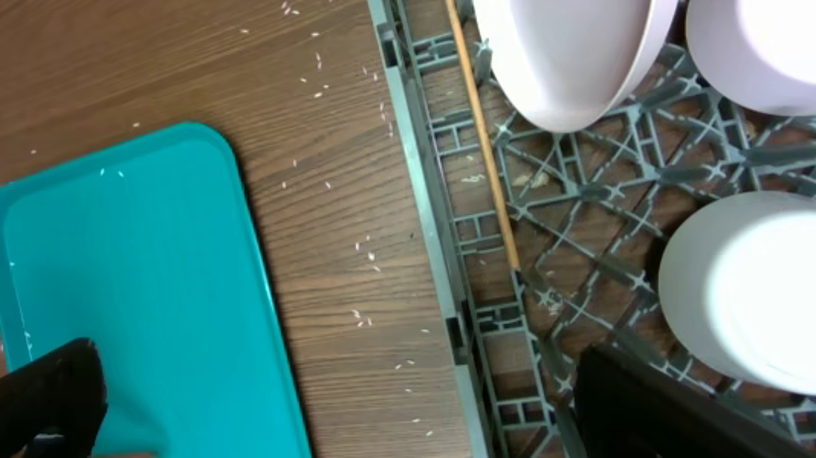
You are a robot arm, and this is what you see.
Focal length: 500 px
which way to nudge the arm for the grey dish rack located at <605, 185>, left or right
right
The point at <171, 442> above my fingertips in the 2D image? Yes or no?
no
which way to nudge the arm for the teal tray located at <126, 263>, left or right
left
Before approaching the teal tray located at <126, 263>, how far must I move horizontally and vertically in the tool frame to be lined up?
20.8cm left, then 19.7cm down
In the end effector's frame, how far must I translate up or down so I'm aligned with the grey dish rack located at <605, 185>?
7.7cm down
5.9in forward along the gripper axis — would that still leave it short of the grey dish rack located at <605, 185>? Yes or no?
yes
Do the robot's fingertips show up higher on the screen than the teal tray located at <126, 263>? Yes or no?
no
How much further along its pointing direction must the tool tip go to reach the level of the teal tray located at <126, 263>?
33.2cm
